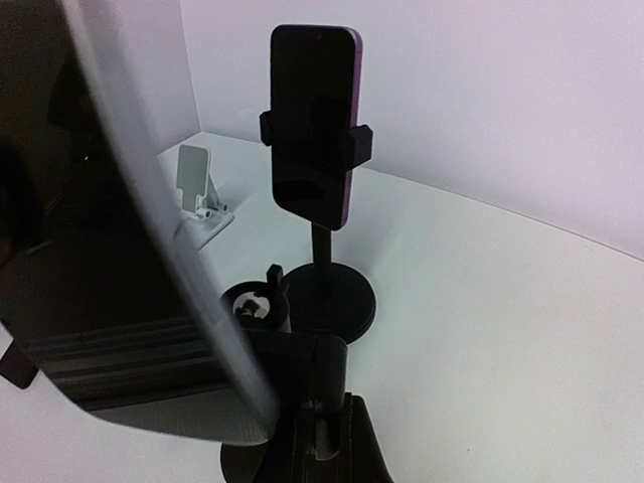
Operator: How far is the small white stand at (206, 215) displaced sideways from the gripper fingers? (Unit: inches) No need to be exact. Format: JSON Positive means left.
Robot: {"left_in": 6}
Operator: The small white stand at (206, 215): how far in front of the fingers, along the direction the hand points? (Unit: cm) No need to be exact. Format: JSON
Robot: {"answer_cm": 36}
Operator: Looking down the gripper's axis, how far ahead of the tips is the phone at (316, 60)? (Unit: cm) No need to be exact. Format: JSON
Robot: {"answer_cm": 17}
